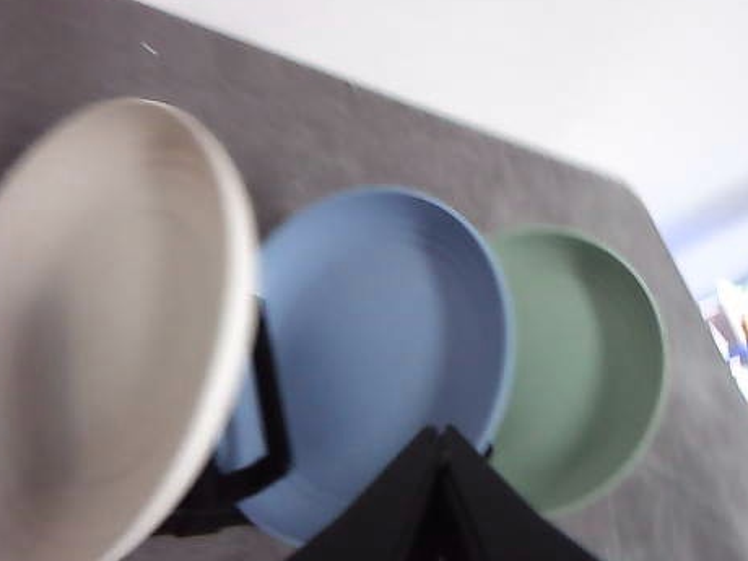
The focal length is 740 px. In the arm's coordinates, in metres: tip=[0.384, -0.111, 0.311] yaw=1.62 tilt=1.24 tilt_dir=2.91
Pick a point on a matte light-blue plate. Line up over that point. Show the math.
Matte light-blue plate: at (379, 352)
Where the gripper would land: below the picture
Gap right in the picture ~ 0.101 m
Gap up in the picture ~ 0.203 m
Picture right, in the arm's axes = (cos(yaw), sin(yaw)) = (cos(1.62), sin(1.62)) = (-0.049, 0.999)
Picture up, in the arm's axes = (-sin(yaw), cos(yaw)) = (-0.999, -0.049)
Move = gap right * picture right + gap up * picture up = 0.101 * (-0.049, 0.999) + 0.203 * (-0.999, -0.049) = (-0.208, 0.091) m
New position = tip + move = (0.384, -0.111) + (-0.208, 0.091) = (0.176, -0.020) m
Length of the move = sqrt((-0.208)**2 + 0.091**2) = 0.227 m
Lined up to begin with (within 0.02 m)? 0.227 >= 0.02, so no
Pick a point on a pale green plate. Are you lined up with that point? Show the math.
Pale green plate: at (589, 358)
Where the gripper would land: below the picture
Gap right in the picture ~ 0.241 m
Gap up in the picture ~ 0.246 m
Picture right, in the arm's axes = (cos(yaw), sin(yaw)) = (cos(1.62), sin(1.62)) = (-0.049, 0.999)
Picture up, in the arm's axes = (-sin(yaw), cos(yaw)) = (-0.999, -0.049)
Move = gap right * picture right + gap up * picture up = 0.241 * (-0.049, 0.999) + 0.246 * (-0.999, -0.049) = (-0.258, 0.229) m
New position = tip + move = (0.384, -0.111) + (-0.258, 0.229) = (0.126, 0.118) m
Length of the move = sqrt((-0.258)**2 + 0.229**2) = 0.345 m
Lined up (within 0.02 m)? 0.345 >= 0.02, so no
